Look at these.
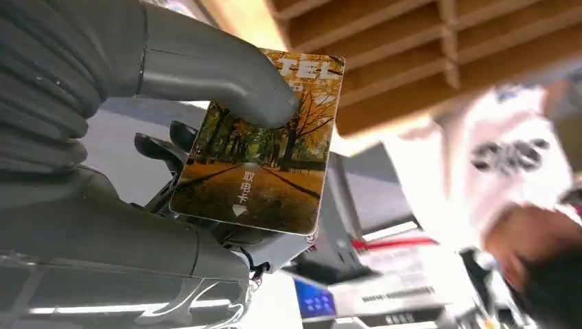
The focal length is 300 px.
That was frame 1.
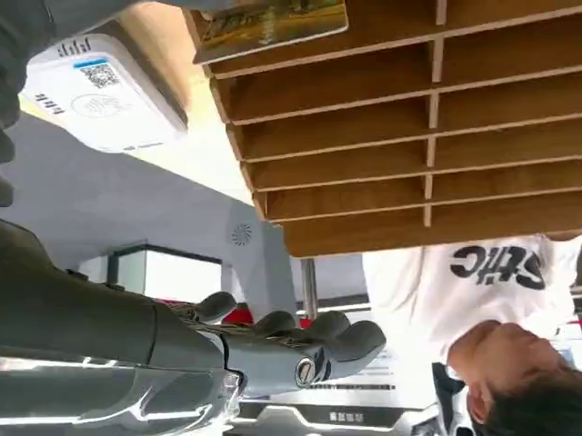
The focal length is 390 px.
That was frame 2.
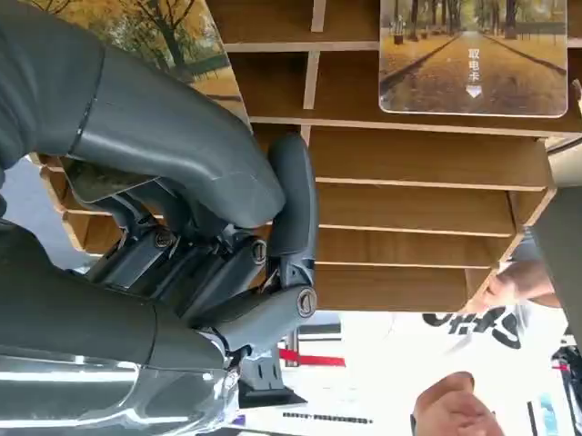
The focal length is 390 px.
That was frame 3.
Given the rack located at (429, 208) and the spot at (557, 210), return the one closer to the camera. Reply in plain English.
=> Looks like the rack located at (429, 208).
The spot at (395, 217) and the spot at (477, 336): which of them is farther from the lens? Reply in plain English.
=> Probably the spot at (477, 336).
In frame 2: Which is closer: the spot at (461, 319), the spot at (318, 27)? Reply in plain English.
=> The spot at (318, 27) is nearer.
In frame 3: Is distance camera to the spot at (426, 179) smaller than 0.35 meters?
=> yes
